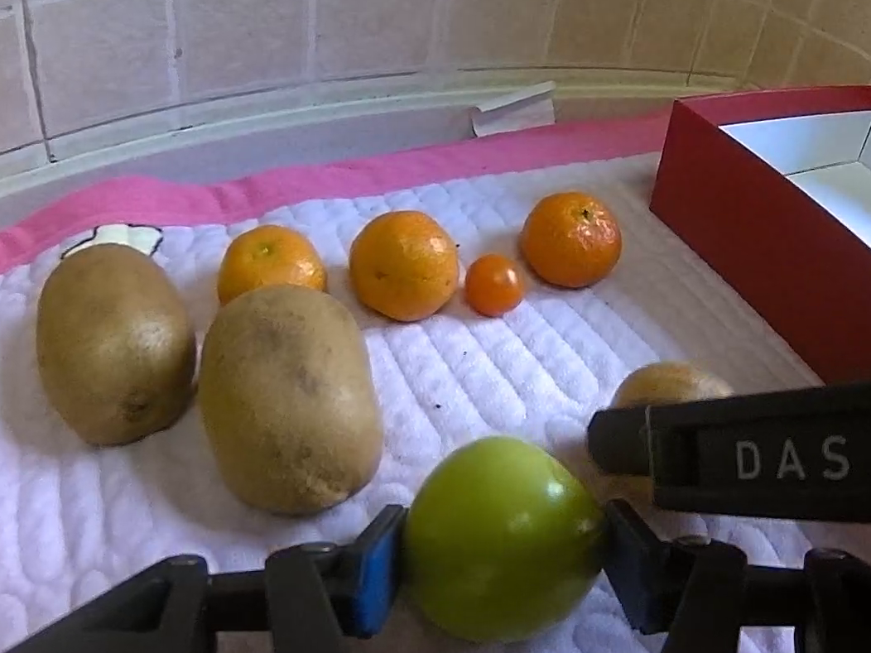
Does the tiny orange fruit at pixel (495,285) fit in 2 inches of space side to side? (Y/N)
Y.

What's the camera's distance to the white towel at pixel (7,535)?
12.8 centimetres.

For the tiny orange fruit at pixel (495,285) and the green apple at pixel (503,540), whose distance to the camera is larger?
The tiny orange fruit.

